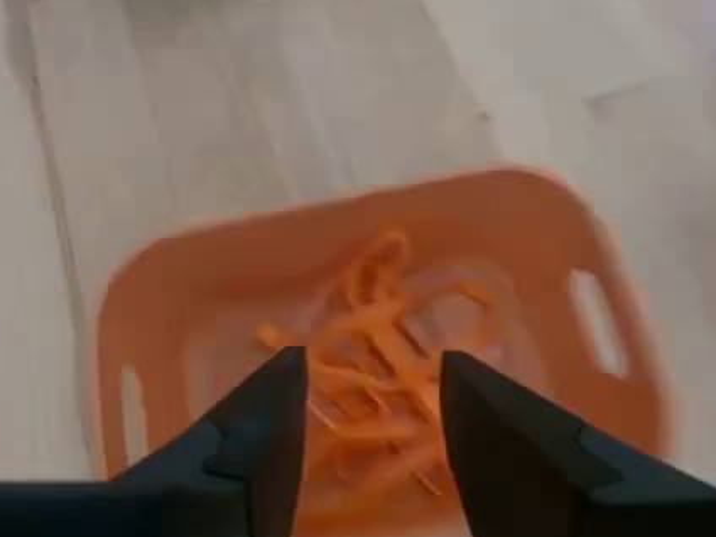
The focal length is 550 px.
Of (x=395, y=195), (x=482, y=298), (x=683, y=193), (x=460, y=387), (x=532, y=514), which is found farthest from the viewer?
(x=683, y=193)

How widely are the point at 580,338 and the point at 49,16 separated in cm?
28.2

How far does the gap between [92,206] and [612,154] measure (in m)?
0.226

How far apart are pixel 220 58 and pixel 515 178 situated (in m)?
0.158

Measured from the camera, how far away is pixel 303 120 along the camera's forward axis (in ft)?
0.809

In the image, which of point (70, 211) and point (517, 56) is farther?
point (517, 56)

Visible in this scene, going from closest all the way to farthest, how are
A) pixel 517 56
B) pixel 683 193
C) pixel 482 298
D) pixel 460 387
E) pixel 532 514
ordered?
pixel 532 514 < pixel 460 387 < pixel 482 298 < pixel 683 193 < pixel 517 56

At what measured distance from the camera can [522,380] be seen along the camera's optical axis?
8.02 inches

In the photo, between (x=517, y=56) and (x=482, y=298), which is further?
(x=517, y=56)

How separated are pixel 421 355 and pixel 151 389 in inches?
3.79

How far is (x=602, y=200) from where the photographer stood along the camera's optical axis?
236mm

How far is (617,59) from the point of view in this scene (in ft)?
0.853

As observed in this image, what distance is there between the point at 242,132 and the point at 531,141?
5.02 inches

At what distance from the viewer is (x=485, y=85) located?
254 millimetres

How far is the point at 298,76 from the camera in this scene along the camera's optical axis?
25.4 centimetres

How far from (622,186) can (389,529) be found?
17.0 centimetres

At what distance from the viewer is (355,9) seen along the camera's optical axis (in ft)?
0.878

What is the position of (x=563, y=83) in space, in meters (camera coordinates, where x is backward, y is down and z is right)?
(-0.255, -0.084, 0.093)

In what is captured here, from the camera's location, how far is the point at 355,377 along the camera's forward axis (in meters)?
0.194

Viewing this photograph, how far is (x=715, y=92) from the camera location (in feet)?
0.836

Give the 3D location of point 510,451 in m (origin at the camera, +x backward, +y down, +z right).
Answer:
(-0.078, 0.026, 0.021)

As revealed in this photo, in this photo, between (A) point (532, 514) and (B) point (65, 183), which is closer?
(A) point (532, 514)

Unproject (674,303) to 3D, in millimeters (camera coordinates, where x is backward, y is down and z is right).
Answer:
(-222, 14, 124)
